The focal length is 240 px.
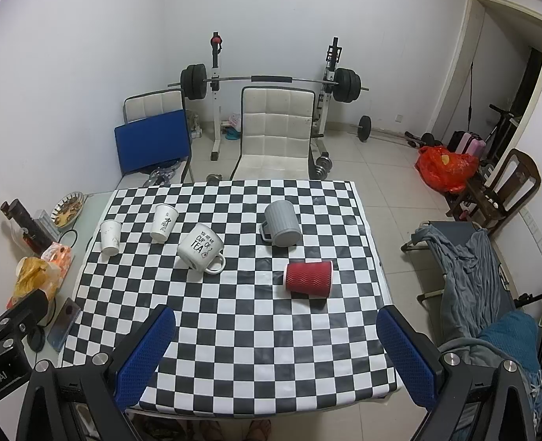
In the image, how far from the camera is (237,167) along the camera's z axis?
4.308 ft

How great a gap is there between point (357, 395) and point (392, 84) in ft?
8.869

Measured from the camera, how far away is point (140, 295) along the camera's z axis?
0.525 metres

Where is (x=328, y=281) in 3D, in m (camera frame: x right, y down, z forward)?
(0.123, 0.129, 0.496)

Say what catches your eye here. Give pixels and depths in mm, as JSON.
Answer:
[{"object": "blanket", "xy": [470, 269], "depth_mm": 1148}, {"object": "grey ribbed mug", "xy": [282, 223], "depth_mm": 603}, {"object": "red ribbed paper cup", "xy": [310, 279], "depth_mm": 509}, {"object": "checkered table", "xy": [262, 348], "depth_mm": 466}]

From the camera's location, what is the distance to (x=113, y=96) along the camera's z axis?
3.361 feet

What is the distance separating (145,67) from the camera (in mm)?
1335

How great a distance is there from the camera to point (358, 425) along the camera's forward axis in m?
0.808

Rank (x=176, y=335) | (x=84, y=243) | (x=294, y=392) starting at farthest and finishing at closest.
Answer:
(x=84, y=243), (x=176, y=335), (x=294, y=392)

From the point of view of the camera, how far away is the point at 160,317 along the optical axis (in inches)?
3.76

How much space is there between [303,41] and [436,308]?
7.758ft

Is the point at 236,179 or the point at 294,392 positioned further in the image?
the point at 236,179

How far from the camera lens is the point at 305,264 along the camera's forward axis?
534 mm

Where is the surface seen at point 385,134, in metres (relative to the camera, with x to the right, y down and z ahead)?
(1.353, -1.043, 2.541)

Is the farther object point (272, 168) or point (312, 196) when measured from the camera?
point (272, 168)

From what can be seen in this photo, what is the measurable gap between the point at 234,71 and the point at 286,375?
229.8 cm

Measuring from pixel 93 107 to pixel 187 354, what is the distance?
1.170m

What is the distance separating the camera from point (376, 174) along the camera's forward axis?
206.6 cm
